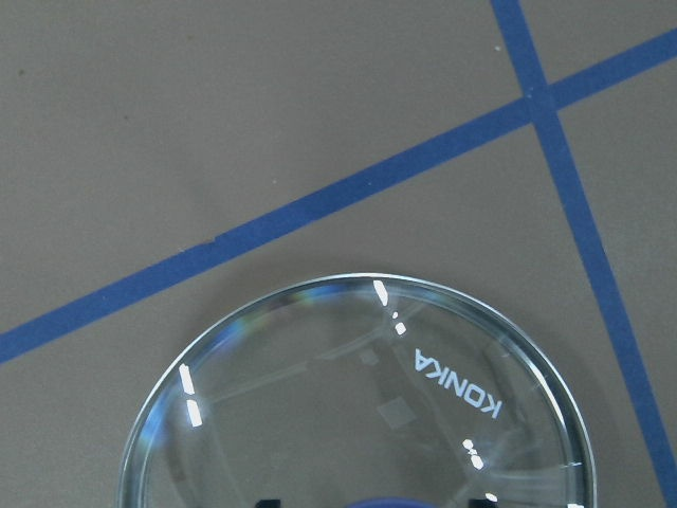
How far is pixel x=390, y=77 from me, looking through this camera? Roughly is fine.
18 cm

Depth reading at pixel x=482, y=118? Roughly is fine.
19 cm

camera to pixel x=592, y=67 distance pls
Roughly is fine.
19 cm

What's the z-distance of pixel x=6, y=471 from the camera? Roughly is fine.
19 cm

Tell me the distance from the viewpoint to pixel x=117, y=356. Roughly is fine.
19 cm

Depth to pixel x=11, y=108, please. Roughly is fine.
17 cm

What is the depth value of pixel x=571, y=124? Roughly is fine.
19 cm

